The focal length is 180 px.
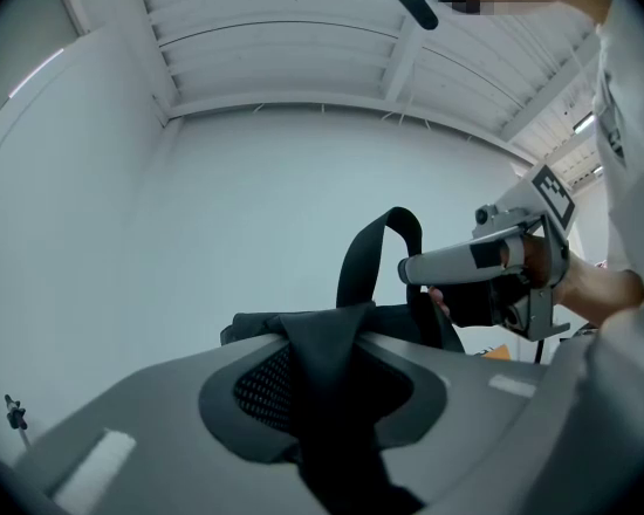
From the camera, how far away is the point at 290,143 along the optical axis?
3.952 feet

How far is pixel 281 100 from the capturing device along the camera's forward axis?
1160mm

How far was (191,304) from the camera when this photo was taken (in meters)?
0.866

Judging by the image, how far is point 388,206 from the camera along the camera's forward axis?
3.787 feet

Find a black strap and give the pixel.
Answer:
[329,348]

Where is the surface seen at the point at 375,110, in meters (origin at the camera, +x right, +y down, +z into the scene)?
(0.531, -1.469, 1.395)

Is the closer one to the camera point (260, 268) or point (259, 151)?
point (260, 268)

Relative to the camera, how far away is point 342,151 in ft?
4.046

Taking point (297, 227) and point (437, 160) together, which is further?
point (437, 160)

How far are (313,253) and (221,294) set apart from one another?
1.859ft

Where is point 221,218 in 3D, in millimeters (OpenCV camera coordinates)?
(-630, -241, 1009)

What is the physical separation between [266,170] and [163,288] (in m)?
1.020

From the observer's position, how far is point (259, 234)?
3.315 ft

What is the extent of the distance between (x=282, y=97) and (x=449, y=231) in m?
1.745

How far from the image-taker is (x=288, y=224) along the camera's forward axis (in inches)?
41.14

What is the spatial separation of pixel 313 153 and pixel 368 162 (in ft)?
1.414

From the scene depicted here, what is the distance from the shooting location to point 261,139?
1.189 meters

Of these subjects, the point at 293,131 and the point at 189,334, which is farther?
the point at 293,131
